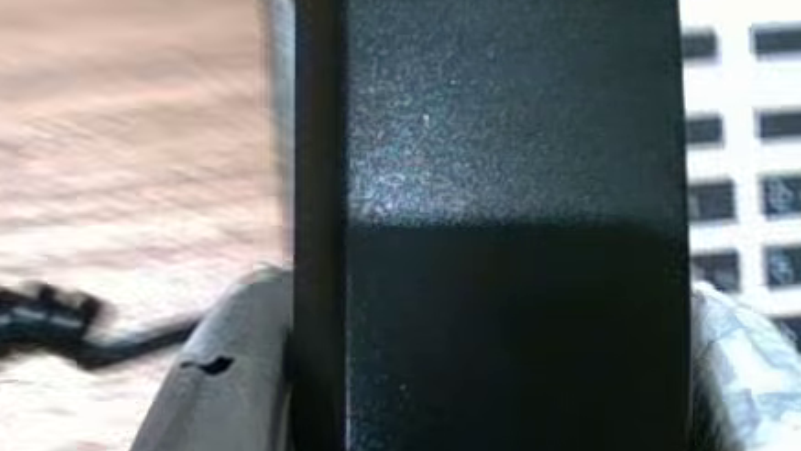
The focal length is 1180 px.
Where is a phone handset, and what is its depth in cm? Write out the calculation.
Pixel: (492, 154)
Opposite edges: (296, 339), (686, 339)
Span in pixels = 686 - 296 = 390 px
Real span ≈ 3.2 cm
Distance from the camera = focal length * real span / span in pixels = 1180 * 3.2 / 390 = 9.7 cm
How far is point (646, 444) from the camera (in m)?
0.095
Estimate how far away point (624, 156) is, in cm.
9.8
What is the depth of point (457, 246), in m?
0.096
